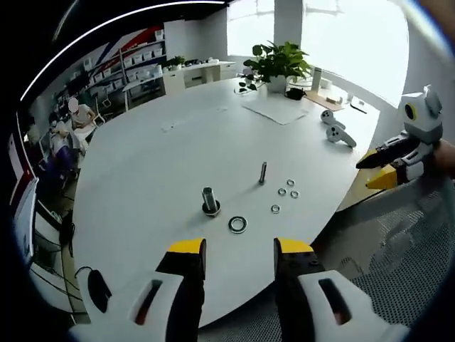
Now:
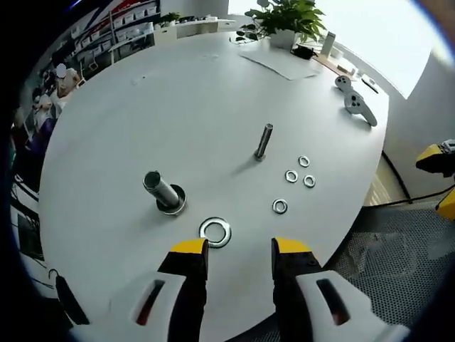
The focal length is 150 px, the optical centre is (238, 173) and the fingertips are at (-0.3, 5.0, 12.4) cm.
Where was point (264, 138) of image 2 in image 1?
[262, 171]
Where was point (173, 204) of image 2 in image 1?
[214, 208]
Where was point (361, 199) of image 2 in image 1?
[335, 207]
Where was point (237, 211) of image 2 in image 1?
[249, 214]
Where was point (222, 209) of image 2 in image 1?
[241, 212]
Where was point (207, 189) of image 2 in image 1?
[231, 201]
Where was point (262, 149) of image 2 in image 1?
[262, 178]
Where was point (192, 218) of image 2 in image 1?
[224, 217]
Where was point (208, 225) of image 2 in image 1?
[234, 220]
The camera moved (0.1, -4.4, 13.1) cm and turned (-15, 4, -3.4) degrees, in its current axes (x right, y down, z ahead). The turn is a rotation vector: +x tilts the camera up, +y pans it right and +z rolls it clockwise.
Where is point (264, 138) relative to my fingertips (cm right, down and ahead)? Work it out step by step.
Same point in image 1: (262, 171)
Lens distortion: small
Corrected for the turn = (262, 171) rotated by (15, -4, 3.4) degrees = (253, 132)
Parallax in x = 253 - 264 = -11 px
Pixels from centre = 253 - 238 = 15 px
Depth = (focal length · move right - pixels from centre · move ahead) / parallax = (150 · 0.1 - 15 · 13.1) / (-11) = (15 - 196.5) / (-11) = -181.5 / (-11) = 16.5 cm
Right of the camera = (x - centre x) · depth / focal length = (264 - 238) · 16.5 / 150 = 2.9 cm
Down from the camera = (y - centre y) · depth / focal length = (138 - 173) · 16.5 / 150 = -3.9 cm
From the fingertips = (right, down, depth) - fingertips = (2.9, -3.9, 16.5) - (-0.3, 5.0, 12.4) = (3.2, -8.9, 4.1) cm
Is that point where the fingertips would close? no
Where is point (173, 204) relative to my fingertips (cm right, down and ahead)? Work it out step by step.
Same point in image 1: (214, 208)
Lens distortion: small
Corrected for the turn = (214, 208) rotated by (15, -4, 3.4) degrees = (203, 167)
Parallax in y = 167 - 204 = -37 px
Pixels from centre = 167 - 173 = -6 px
Depth = (focal length · move down - pixels from centre · move ahead) / parallax = (150 · (-4.4) - (-6) · 13.1) / (-37) = (-660 - (-78.6)) / (-37) = -581.4 / (-37) = 15.7 cm
Right of the camera ≈ -7.3 cm
Down from the camera ≈ 3.6 cm
From the fingertips = (right, down, depth) - fingertips = (-7.3, 3.6, 15.7) - (-0.3, 5.0, 12.4) = (-7.0, -1.4, 3.3) cm
Is that point where the fingertips would close? no
